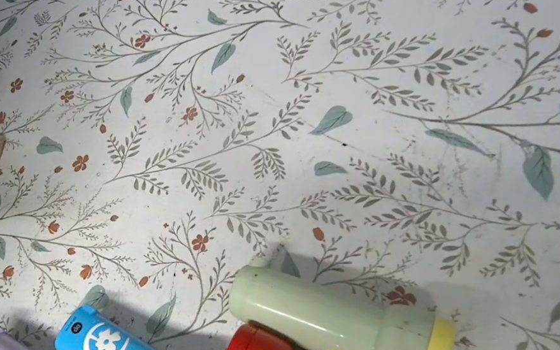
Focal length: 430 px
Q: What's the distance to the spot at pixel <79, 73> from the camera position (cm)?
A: Roughly 41.1 cm
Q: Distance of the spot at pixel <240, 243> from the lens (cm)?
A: Roughly 30.5 cm
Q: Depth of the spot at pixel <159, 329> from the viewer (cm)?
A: Roughly 28.1 cm
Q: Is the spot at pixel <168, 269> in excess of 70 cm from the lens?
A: No
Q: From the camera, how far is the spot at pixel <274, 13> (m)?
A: Roughly 0.403 m
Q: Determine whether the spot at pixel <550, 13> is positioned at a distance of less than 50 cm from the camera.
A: Yes
